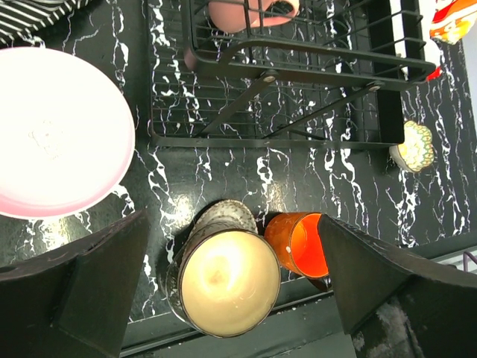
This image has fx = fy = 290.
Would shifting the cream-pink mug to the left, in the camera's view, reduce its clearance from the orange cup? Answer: no
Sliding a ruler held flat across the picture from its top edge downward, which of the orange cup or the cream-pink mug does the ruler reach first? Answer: the cream-pink mug
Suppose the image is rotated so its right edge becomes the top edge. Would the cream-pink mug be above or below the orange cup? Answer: below
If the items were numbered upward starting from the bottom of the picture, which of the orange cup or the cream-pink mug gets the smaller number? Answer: the orange cup
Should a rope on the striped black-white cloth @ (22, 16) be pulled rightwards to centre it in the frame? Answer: yes
